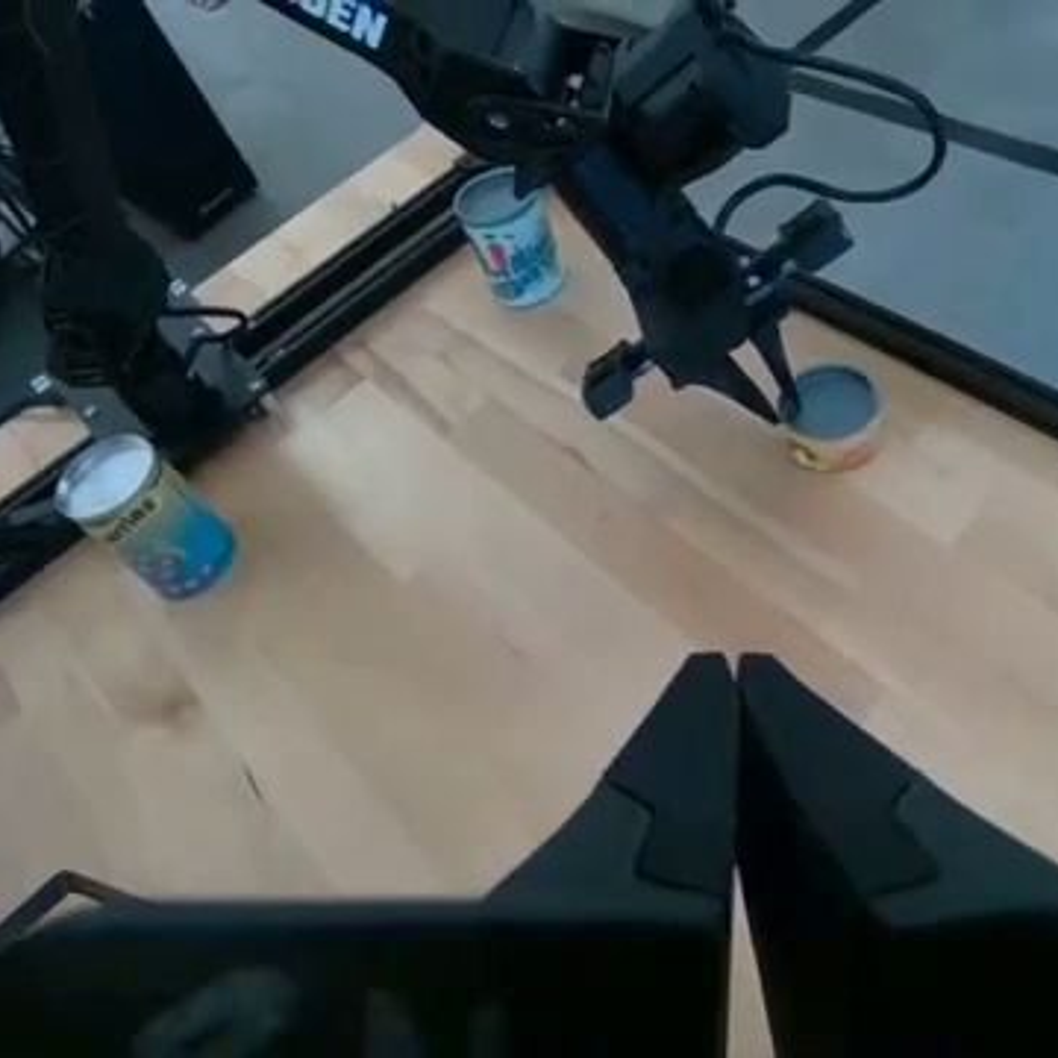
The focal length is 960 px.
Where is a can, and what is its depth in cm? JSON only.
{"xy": [130, 501], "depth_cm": 59.6}
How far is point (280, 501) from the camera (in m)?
0.698
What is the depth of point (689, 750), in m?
0.077
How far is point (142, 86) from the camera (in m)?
2.326
